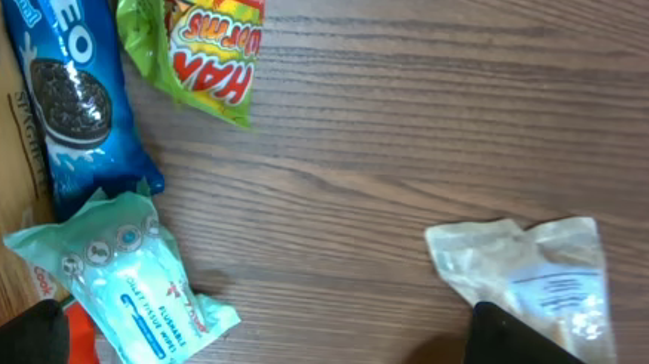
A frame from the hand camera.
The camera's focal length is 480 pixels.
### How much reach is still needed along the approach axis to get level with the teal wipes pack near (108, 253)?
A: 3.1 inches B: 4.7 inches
B

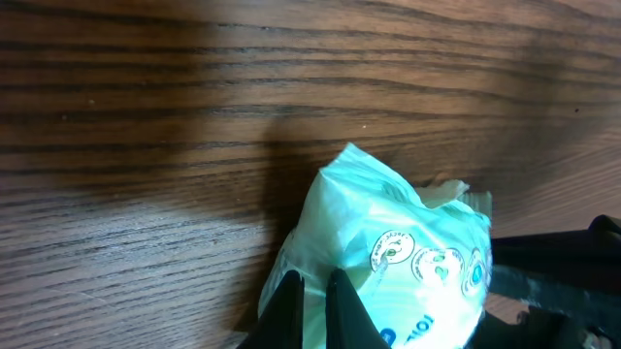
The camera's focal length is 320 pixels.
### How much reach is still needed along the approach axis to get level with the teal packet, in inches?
0.2 inches.

